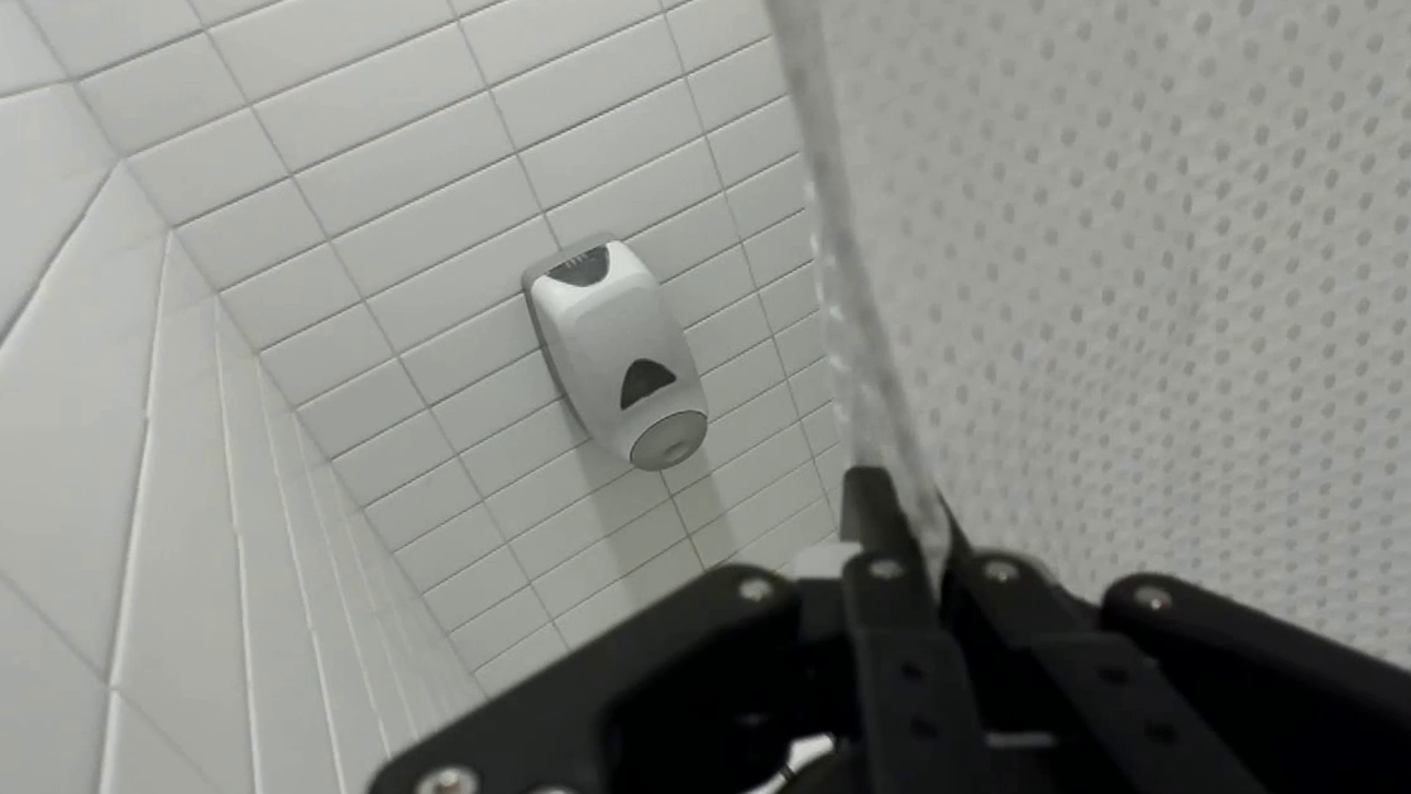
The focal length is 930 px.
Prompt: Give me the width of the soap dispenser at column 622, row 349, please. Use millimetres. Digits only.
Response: 168

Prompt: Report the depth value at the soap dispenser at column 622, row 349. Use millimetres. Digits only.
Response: 1121

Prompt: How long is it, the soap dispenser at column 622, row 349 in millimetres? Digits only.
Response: 317

